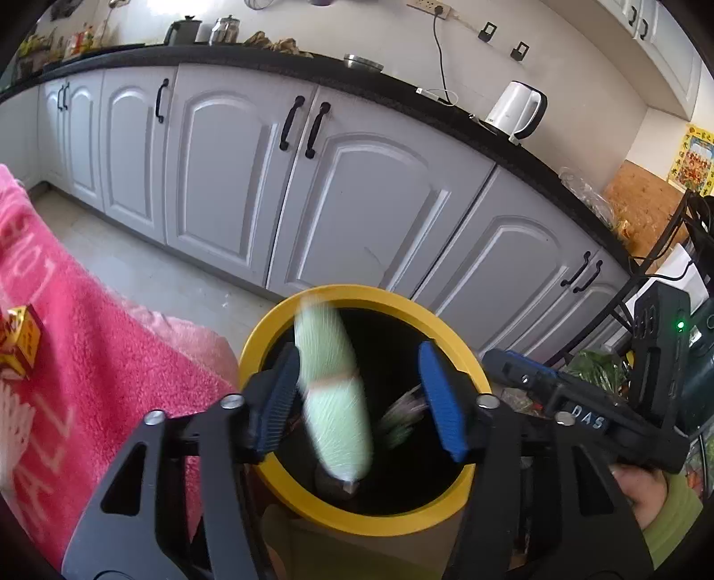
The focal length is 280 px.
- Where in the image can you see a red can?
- Can't see any red can.
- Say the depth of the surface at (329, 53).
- 0.771 m.
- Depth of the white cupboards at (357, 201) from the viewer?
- 0.587 m.
